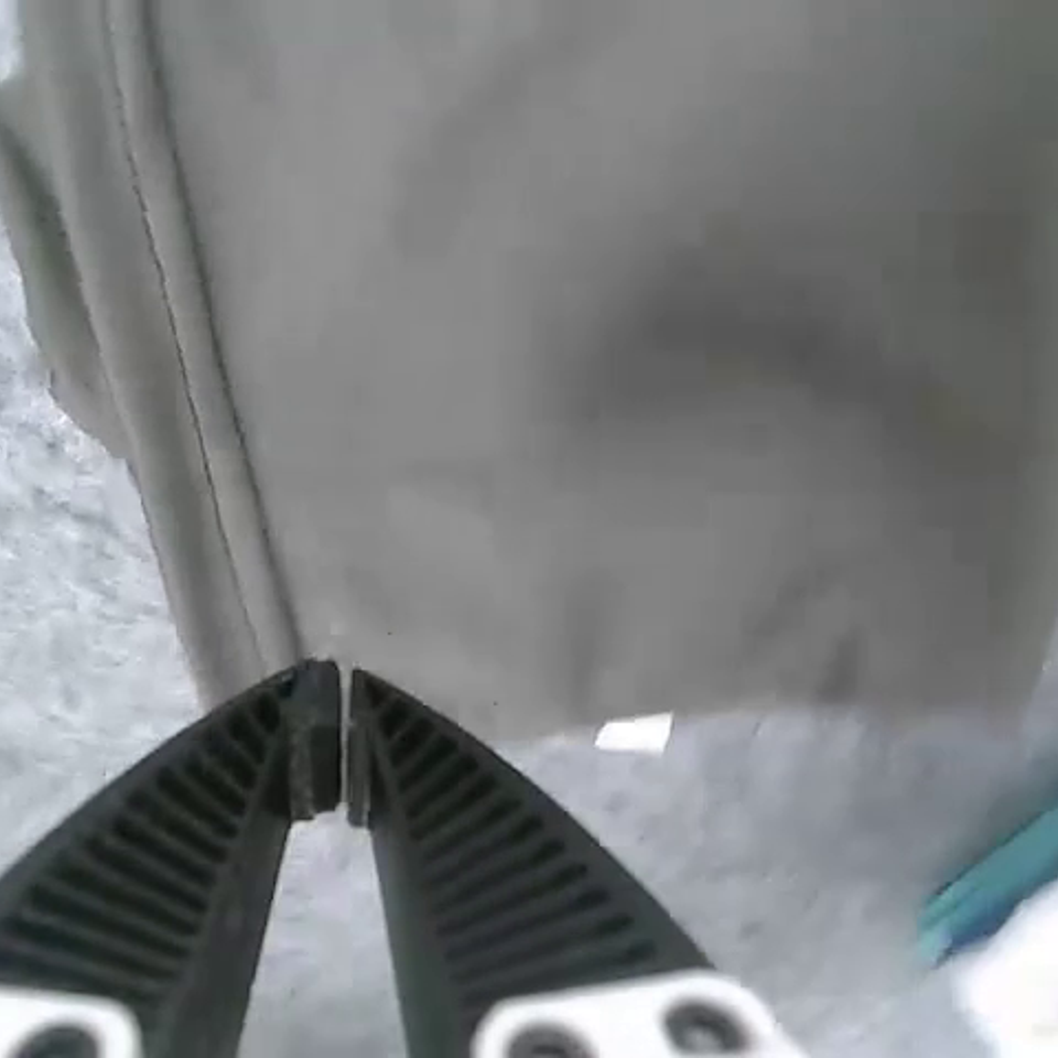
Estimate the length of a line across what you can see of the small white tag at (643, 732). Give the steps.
Actual size ≈ 1.6 cm
Edge pixels: (598, 732), (668, 732)
Size in pixels = 668 - 598 = 70 px
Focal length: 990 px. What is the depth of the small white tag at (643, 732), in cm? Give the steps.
Depth = focal length × actual size / size in pixels = 990 × 1.6 / 70 = 22.6 cm
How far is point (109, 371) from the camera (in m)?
0.19
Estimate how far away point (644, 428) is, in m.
0.19
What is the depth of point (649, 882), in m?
0.24
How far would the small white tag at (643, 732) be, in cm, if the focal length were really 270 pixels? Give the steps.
Depth = focal length × actual size / size in pixels = 270 × 1.6 / 70 = 6.2 cm
